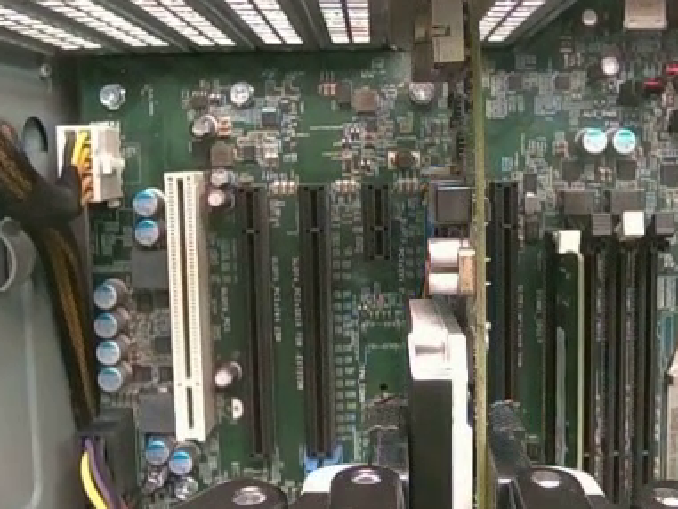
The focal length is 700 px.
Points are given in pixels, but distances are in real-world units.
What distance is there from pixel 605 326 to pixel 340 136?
10.9cm

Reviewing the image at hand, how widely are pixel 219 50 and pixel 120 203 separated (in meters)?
0.060

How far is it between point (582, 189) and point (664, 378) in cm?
7.1

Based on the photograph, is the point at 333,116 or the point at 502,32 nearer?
the point at 502,32

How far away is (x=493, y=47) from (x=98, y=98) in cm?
13.0

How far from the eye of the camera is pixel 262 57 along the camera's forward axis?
22.8 centimetres

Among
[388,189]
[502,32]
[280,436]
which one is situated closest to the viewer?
[502,32]

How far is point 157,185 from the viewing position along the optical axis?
23.4cm

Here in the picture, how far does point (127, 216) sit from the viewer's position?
0.776ft

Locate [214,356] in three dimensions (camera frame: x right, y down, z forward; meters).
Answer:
(-0.041, 0.034, 0.239)

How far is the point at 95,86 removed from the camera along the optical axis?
0.762 ft

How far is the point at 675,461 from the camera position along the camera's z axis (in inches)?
9.28

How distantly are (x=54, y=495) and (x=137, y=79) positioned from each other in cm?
13.4

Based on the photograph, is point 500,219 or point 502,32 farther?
point 500,219

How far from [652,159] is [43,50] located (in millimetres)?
193

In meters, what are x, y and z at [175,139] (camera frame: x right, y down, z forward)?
(-0.053, -0.038, 0.232)

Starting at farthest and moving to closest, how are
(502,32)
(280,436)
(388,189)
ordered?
1. (280,436)
2. (388,189)
3. (502,32)

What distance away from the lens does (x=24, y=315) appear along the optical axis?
0.213m

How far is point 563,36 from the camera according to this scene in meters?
0.220

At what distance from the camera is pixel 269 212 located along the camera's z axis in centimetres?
23.3

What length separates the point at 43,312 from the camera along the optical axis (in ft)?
0.734

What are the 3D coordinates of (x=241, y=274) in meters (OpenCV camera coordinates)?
(-0.032, 0.007, 0.237)
